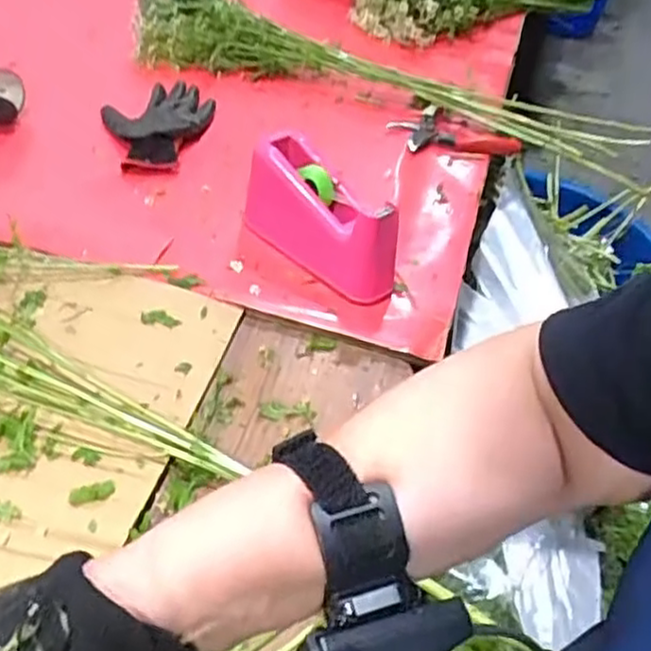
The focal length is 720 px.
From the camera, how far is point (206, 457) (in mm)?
626

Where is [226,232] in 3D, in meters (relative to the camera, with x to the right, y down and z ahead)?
(-0.121, -0.113, 0.874)

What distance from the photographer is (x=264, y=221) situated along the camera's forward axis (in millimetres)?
827

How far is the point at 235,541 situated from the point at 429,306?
0.558m

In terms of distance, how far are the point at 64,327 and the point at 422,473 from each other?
0.526 m

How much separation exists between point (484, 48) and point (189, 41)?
57.6 centimetres

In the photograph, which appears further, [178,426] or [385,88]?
[385,88]

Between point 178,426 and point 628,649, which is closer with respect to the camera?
point 628,649

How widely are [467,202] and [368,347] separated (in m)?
0.315

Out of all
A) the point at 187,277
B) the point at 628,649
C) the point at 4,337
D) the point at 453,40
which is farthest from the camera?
the point at 453,40

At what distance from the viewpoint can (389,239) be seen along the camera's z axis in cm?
74.9

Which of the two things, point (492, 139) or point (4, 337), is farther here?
point (492, 139)

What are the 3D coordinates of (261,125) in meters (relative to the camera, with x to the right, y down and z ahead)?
(-0.094, -0.294, 1.053)

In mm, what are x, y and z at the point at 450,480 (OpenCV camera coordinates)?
(52, 65, 303)

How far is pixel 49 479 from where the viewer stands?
1.989 ft

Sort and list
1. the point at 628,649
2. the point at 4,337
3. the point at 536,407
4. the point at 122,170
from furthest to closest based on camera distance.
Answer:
the point at 122,170, the point at 4,337, the point at 536,407, the point at 628,649

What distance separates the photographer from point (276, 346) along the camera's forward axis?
0.744 m

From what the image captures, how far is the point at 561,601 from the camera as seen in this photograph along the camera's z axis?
1.293 meters

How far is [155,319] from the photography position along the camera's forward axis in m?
0.746

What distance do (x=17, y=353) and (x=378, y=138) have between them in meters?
0.632

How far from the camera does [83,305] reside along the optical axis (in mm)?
748

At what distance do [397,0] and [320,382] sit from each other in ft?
2.920

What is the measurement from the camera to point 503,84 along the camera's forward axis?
1.454 m
